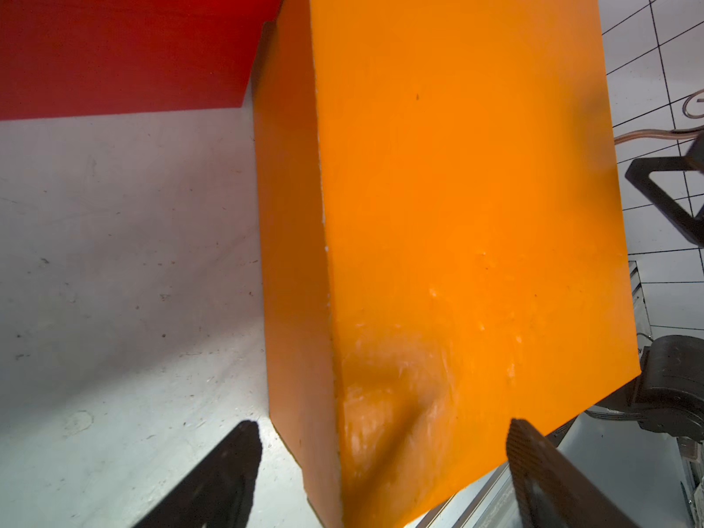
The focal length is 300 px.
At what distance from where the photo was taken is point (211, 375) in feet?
0.587

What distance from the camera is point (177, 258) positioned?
17.5 centimetres

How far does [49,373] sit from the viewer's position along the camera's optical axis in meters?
0.147

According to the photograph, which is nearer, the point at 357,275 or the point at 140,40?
the point at 357,275

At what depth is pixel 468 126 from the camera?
132 millimetres

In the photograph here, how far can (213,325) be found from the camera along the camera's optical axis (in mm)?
181

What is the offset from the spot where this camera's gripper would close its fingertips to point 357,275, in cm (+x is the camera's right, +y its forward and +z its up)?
(-0.4, 0.7, 4.7)

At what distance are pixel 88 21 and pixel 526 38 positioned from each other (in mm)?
204

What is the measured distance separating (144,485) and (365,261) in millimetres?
166

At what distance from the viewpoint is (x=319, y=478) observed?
0.368 feet

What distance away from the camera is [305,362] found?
0.398 ft

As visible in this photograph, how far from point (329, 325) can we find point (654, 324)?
827 millimetres

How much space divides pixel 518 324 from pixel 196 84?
8.02 inches

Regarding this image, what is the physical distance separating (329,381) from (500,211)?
0.108m

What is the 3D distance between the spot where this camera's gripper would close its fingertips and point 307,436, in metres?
0.039

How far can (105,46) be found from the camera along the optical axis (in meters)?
0.125

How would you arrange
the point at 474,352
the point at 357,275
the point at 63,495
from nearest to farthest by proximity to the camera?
the point at 357,275 < the point at 474,352 < the point at 63,495

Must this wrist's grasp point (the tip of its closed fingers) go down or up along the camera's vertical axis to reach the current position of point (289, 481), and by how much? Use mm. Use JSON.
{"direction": "down", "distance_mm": 82}

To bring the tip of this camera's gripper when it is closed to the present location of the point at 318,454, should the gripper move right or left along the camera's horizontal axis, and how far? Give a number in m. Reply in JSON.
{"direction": "left", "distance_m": 0.018}

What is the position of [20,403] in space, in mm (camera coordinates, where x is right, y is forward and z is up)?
(-147, 142, -58)

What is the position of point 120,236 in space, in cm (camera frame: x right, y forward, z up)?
(-12.1, 16.3, 1.4)

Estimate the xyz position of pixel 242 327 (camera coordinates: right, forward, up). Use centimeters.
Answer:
(-6.7, 18.9, -3.7)

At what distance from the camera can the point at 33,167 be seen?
5.88 inches

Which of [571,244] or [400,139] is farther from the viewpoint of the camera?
[571,244]

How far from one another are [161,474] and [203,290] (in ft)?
0.305

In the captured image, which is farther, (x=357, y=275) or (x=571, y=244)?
(x=571, y=244)

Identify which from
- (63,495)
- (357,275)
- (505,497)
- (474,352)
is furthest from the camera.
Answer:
(505,497)
